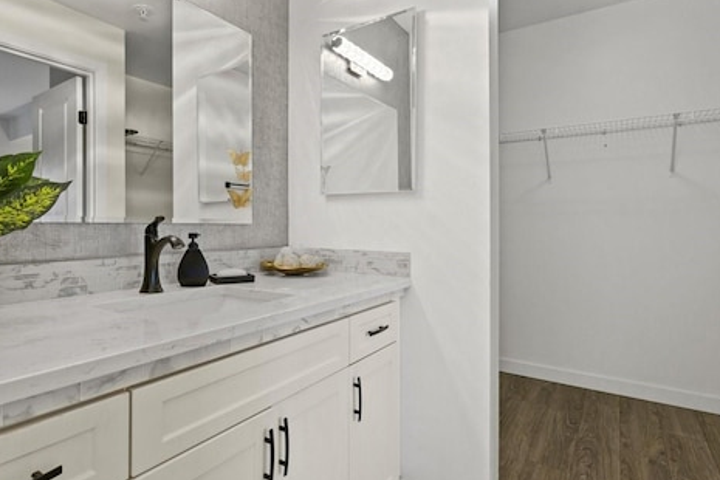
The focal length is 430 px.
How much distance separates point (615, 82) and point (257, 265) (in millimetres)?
2711

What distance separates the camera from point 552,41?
3.31 metres

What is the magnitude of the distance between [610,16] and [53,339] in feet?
12.0

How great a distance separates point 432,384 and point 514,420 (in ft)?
3.87

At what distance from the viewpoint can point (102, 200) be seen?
1.29 metres

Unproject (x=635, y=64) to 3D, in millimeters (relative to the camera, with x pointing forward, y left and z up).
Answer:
(3043, -1760, 1144)

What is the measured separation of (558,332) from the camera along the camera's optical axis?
3304 millimetres

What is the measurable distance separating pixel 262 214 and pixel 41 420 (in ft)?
4.67

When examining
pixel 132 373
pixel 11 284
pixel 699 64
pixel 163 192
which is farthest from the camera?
pixel 699 64

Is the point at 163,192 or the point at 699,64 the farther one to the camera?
the point at 699,64

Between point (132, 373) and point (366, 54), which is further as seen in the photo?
point (366, 54)

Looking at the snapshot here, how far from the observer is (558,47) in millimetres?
3287

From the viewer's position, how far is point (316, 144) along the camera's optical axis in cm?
203

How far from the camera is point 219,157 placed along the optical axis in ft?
5.69

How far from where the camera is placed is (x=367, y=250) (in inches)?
74.5

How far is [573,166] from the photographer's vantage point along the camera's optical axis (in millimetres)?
3227

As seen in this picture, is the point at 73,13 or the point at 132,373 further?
the point at 73,13

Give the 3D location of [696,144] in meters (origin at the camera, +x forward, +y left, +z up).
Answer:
(2.89, -2.01, 0.58)

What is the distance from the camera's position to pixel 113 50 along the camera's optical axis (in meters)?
1.33

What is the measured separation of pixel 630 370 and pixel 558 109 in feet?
6.01

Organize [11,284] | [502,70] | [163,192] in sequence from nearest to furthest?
[11,284]
[163,192]
[502,70]

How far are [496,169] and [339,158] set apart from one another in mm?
656

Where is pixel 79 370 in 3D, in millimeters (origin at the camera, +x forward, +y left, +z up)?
(625, 434, -202)
